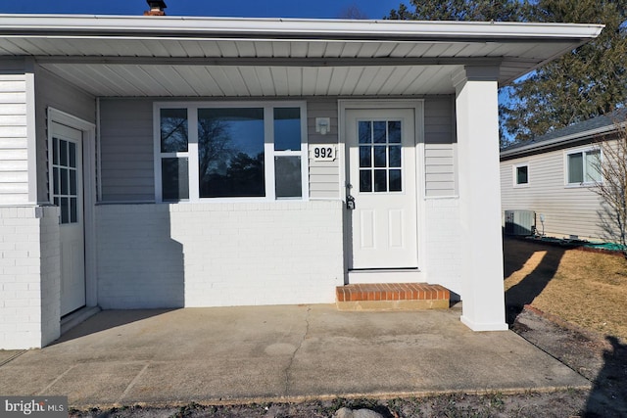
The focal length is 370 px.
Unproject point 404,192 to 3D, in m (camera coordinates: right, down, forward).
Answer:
(1.25, -0.23, 5.09)

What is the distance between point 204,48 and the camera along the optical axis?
3.44 m

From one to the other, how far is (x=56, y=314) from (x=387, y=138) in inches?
173

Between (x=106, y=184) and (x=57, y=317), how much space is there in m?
1.77

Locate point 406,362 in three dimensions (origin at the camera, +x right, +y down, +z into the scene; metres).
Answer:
(0.78, 1.29, 3.10)

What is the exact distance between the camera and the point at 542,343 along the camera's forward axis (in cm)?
356

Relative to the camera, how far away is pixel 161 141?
487cm

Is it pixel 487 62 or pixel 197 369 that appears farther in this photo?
pixel 487 62

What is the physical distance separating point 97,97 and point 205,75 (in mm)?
1746

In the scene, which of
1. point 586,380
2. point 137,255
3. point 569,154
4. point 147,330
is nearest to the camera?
point 586,380

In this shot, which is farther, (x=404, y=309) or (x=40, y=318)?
(x=404, y=309)

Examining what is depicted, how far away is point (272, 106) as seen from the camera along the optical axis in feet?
16.1

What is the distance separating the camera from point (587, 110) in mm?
19500

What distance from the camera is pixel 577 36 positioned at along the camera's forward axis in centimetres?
338

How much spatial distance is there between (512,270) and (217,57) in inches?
240

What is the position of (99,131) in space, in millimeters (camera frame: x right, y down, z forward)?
(-2768, -1001, 4773)

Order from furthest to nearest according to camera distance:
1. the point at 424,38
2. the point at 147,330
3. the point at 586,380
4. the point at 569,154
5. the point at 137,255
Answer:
the point at 569,154 → the point at 137,255 → the point at 147,330 → the point at 424,38 → the point at 586,380

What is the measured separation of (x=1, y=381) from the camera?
2895 mm

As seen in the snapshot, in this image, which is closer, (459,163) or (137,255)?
(459,163)

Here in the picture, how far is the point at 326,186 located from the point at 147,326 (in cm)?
272

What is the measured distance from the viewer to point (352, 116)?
5.06 m

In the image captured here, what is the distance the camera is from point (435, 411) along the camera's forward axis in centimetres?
246

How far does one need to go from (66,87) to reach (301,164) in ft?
9.30
